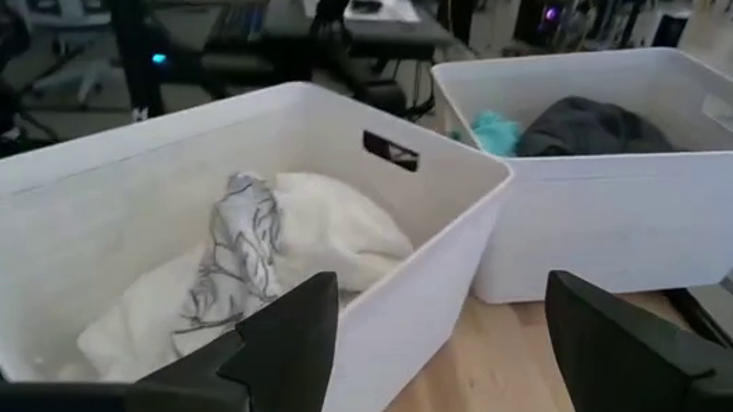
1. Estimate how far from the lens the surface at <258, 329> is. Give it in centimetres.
roughly 7.5 centimetres
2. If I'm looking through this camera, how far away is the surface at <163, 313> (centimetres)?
roughly 42.6 centimetres
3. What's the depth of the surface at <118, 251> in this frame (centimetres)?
roughly 46.1 centimetres
